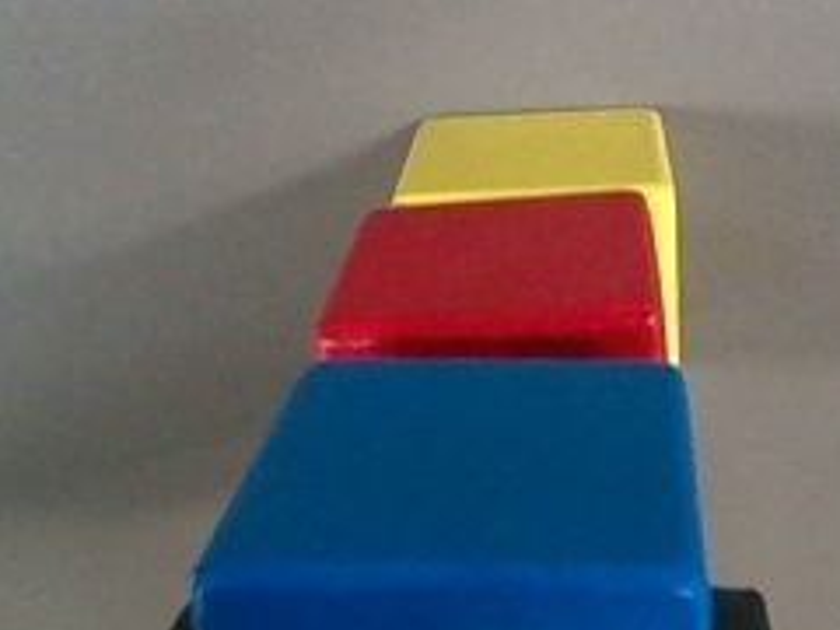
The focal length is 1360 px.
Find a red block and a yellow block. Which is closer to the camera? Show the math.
Red block: at (516, 278), depth: about 19.8 cm
Yellow block: at (505, 155), depth: about 25.2 cm
Comparison: 19.8 < 25.2
Closer to the camera: red block
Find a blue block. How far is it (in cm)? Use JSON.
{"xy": [453, 596], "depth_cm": 13.0}
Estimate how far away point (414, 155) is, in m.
0.256
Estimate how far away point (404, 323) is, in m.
0.187
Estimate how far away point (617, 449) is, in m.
0.152
